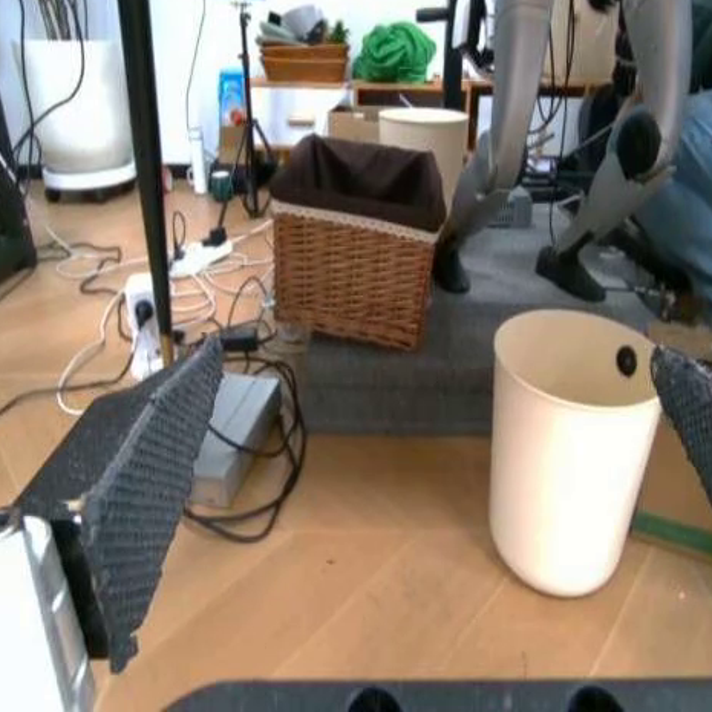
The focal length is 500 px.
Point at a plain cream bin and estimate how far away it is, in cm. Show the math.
Position in the image: (571, 443)
Endpoints: (490, 451), (648, 455)
Span in pixels = √((648 − 490)² + (455 − 451)²) = 158 px
Physical span ≈ 20.0 cm
Depth = focal length × physical span / span in pixels = 500 × 20.0 / 158 = 63.3 cm
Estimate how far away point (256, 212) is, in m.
2.098
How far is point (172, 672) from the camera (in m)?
0.618
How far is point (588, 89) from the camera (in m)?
2.277
